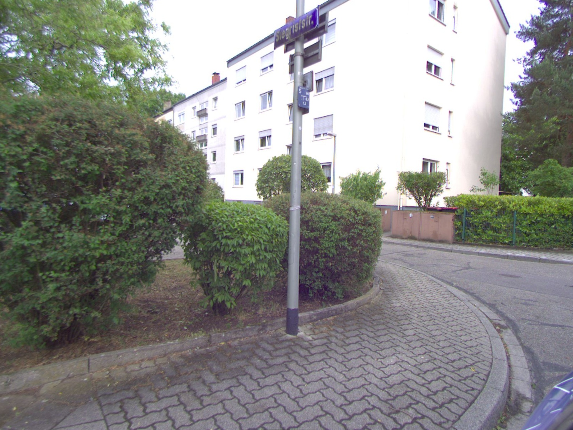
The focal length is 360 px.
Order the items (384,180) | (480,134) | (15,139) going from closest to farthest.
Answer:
(15,139) < (384,180) < (480,134)

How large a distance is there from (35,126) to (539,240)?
13866mm

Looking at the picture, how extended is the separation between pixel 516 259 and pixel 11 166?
38.3 feet

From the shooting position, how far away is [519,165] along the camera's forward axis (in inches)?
1507

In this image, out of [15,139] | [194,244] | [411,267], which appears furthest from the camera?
[411,267]

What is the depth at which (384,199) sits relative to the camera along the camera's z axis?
60.6 ft

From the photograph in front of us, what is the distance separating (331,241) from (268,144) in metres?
25.3

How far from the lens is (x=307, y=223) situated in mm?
4490

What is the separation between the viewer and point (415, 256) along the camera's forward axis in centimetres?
983

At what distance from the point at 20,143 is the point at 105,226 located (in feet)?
2.35

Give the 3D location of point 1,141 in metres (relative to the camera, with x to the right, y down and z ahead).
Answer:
(-1.74, -0.43, 2.14)

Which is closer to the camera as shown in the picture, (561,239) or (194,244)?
(194,244)

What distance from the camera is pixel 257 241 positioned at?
12.3 feet

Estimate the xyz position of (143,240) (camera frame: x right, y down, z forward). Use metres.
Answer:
(-1.10, 0.19, 2.70)

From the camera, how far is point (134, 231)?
269 cm

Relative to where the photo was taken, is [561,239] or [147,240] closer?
[147,240]

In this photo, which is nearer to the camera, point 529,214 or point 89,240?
point 89,240

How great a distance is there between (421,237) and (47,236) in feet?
42.8

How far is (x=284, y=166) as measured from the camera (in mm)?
8713

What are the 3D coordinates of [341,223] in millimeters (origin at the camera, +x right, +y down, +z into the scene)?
(688, 100, 4487)

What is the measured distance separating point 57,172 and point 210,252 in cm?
177

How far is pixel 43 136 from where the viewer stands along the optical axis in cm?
226

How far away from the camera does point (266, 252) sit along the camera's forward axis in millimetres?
4214
